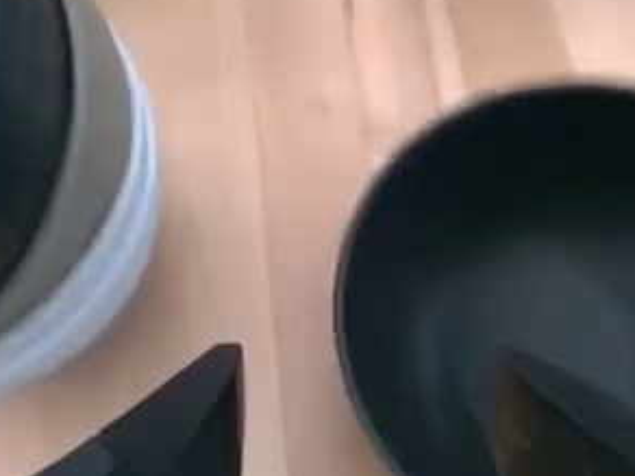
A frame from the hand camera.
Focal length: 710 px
**Need depth of the spot at pixel (131, 359) from the camera. Use a full sentence.**
From where the picture was taken, the spot at pixel (131, 359) is about 27.5 cm away.

**quick check: the spot at pixel (25, 42) or the spot at pixel (488, 90) closer to cam? Use a full sentence.**
Between the spot at pixel (25, 42) and the spot at pixel (488, 90), the one closer to the camera is the spot at pixel (25, 42).

**please estimate depth for the spot at pixel (629, 259)
Use a full sentence.**
The picture puts the spot at pixel (629, 259) at a depth of 26.6 cm.

**Which is at less depth: the spot at pixel (559, 307) or the spot at pixel (540, 55)? Use a full sentence.**
Weighing the spot at pixel (559, 307) against the spot at pixel (540, 55) for camera distance, the nearer is the spot at pixel (559, 307).

**Distance of the spot at pixel (248, 379) from the lens? Use a full sentence.**
The camera's distance to the spot at pixel (248, 379) comes out to 27.1 cm.

**Could you work out the distance between the spot at pixel (25, 42) and the spot at pixel (131, 359)? Use a full sentence.**
The direct distance between the spot at pixel (25, 42) and the spot at pixel (131, 359) works out to 15.1 cm.

**Calculate the distance from the spot at pixel (488, 90) to the spot at pixel (559, 307). Use a full sentence.**
The actual distance between the spot at pixel (488, 90) and the spot at pixel (559, 307) is close to 10.6 cm.

